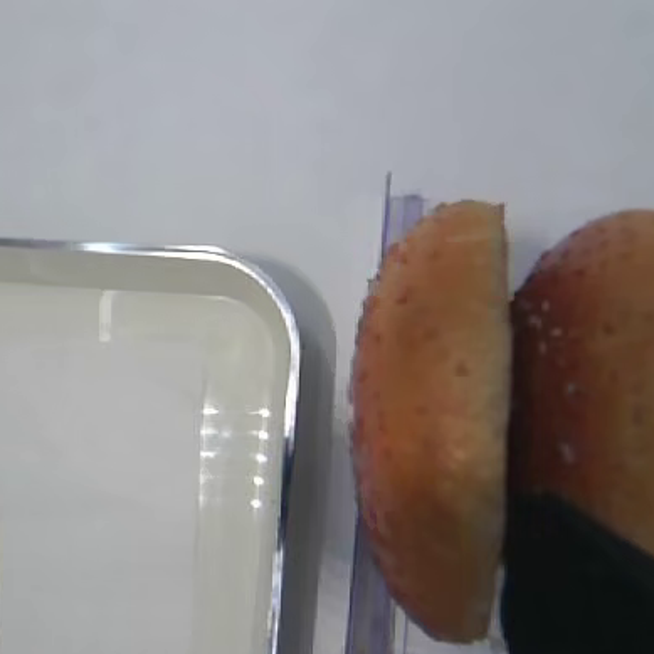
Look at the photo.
From where this photo was taken, how far away is the white tray seen at (271, 506)?
A. 246 millimeters
B. 148 millimeters
Answer: A
